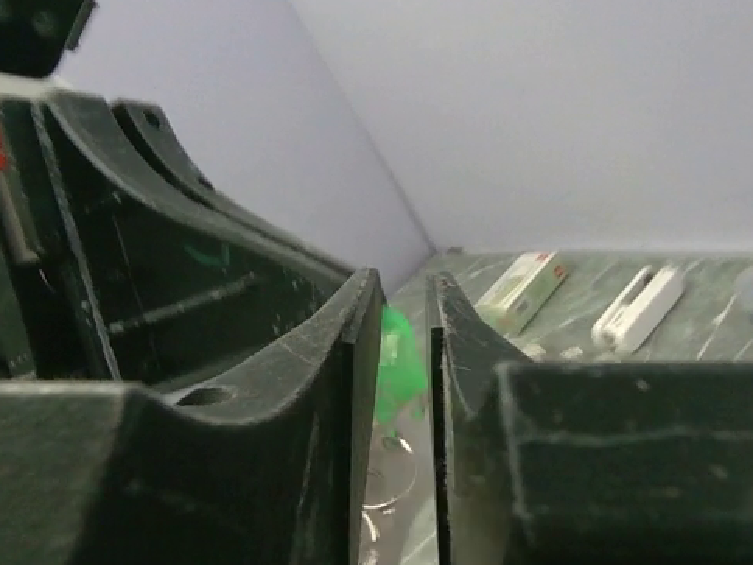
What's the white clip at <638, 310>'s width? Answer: About 1.7 in
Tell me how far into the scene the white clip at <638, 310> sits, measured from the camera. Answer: About 22.3 in
